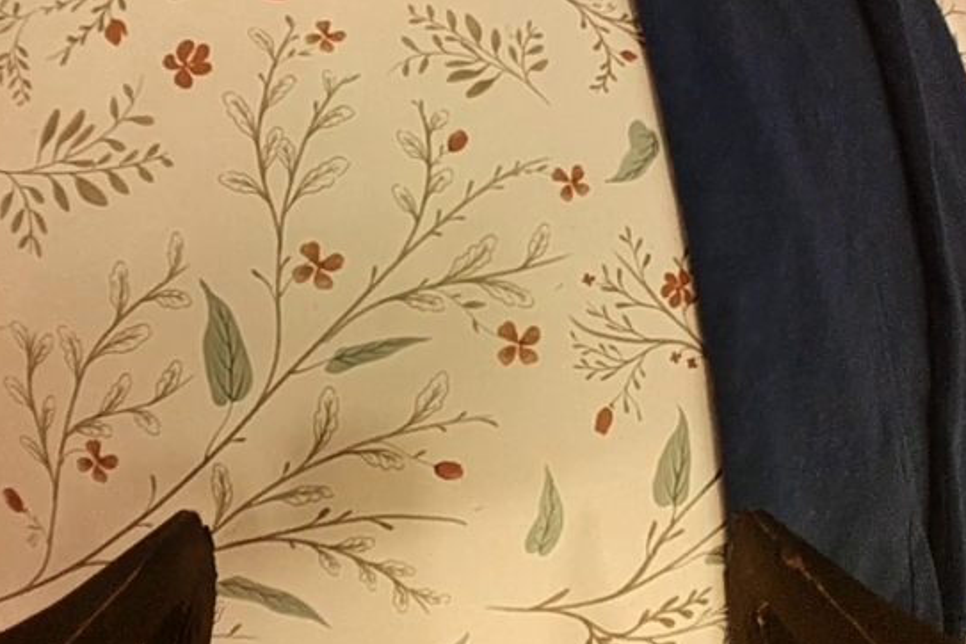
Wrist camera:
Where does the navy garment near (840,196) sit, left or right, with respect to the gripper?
right
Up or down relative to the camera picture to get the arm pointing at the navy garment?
up
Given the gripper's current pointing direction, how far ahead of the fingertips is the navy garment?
approx. 13.9 cm
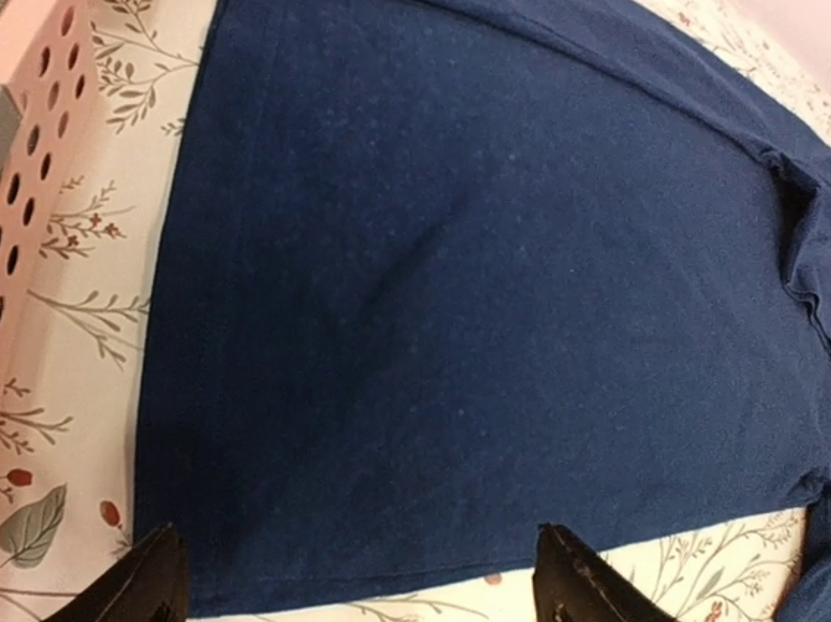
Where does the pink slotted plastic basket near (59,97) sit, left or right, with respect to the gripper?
left
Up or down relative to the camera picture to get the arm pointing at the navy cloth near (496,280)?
up
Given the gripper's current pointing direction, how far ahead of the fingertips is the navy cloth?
approx. 10.6 cm
